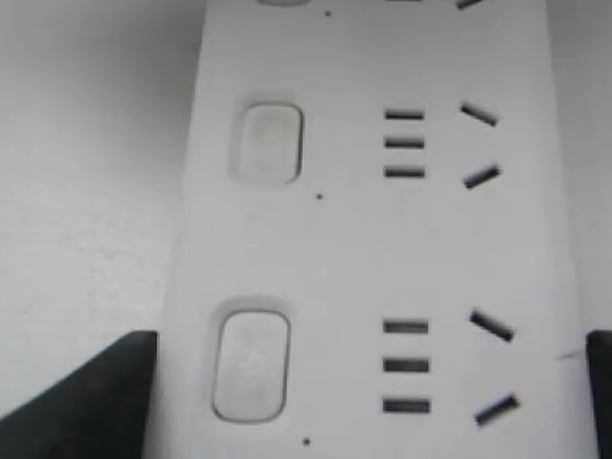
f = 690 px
(1) How wide is the switch at pixel x=250, y=382 where the fingers would close on it (cm)?
Solution: Something like 1.1 cm.
